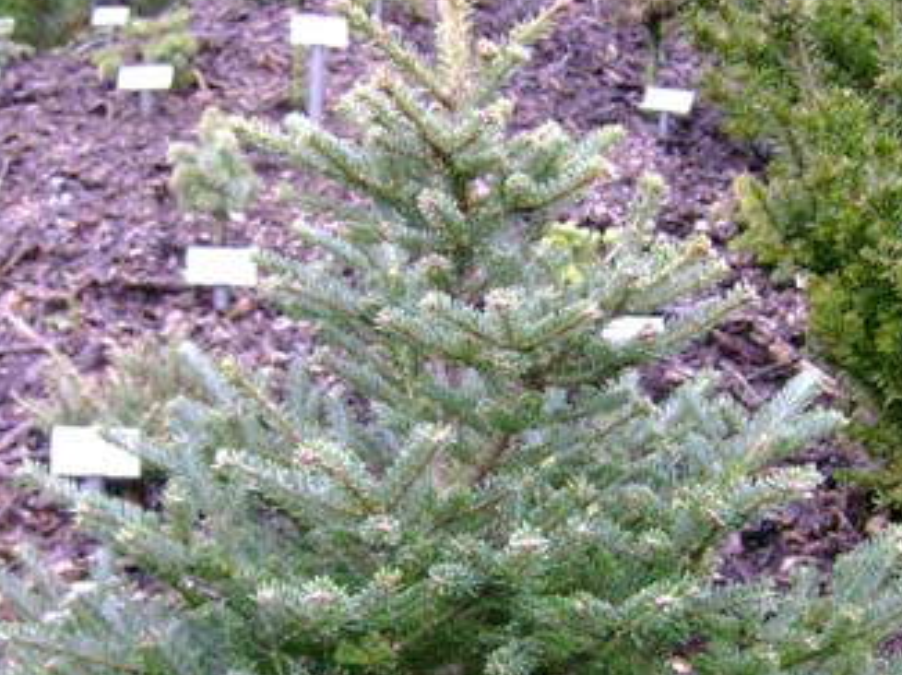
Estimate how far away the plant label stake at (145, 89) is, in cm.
522.3
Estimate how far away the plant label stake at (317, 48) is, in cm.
446.9
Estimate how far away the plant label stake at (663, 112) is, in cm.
487.9
